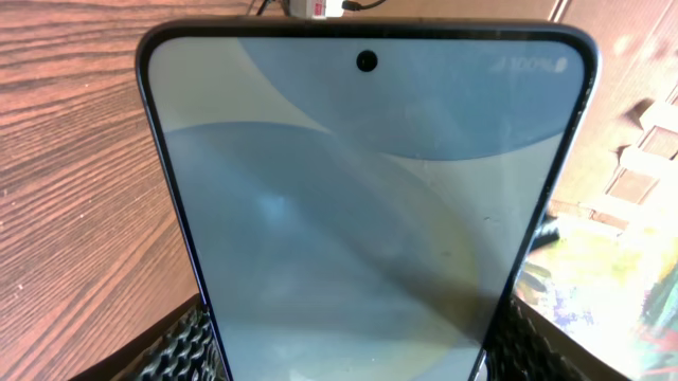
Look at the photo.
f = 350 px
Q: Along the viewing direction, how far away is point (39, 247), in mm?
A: It's roughly 172 mm from the lens.
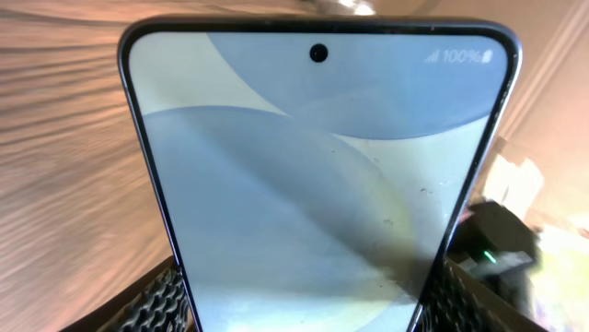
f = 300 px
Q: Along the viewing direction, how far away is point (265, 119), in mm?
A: It's roughly 62 mm from the lens.
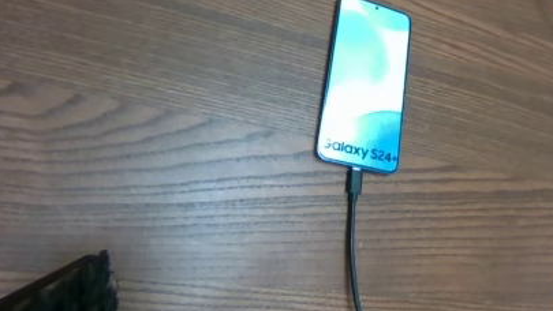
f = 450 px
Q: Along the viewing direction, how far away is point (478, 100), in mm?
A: It's roughly 423 mm from the lens.
